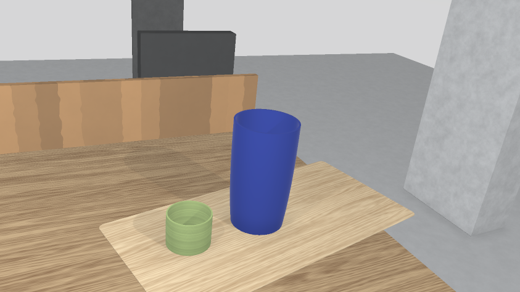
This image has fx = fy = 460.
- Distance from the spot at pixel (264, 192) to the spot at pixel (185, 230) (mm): 149
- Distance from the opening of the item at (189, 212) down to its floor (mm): 57
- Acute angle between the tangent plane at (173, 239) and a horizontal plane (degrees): 90
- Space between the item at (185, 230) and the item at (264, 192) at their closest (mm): 52
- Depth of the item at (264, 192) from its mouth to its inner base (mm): 201
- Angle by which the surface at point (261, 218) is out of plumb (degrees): 4
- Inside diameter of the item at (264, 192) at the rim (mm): 111
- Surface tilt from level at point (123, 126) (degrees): 90
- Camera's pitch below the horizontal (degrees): 24
